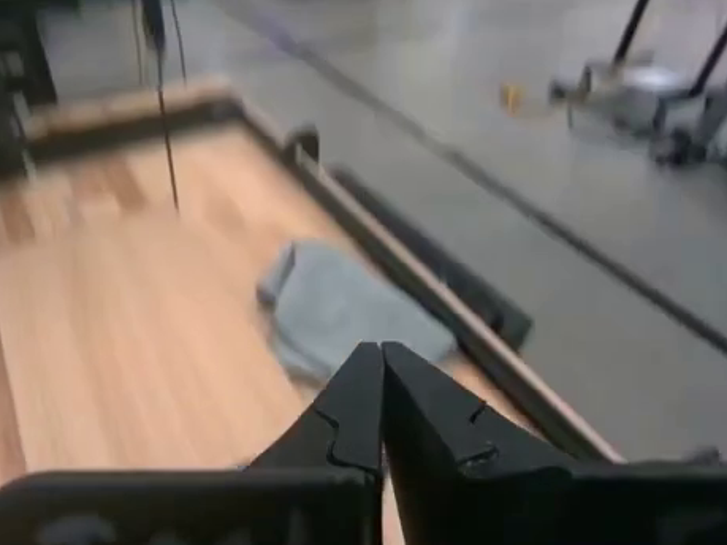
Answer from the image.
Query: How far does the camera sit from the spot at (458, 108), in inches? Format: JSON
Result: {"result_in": 120.1}
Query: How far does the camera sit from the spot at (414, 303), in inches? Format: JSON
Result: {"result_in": 21.2}
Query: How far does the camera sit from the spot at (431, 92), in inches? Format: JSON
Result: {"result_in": 125.2}
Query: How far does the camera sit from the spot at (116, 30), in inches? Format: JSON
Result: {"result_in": 111.9}
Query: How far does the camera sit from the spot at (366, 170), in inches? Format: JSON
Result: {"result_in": 98.2}
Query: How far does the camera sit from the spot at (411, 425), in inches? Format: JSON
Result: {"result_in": 3.1}
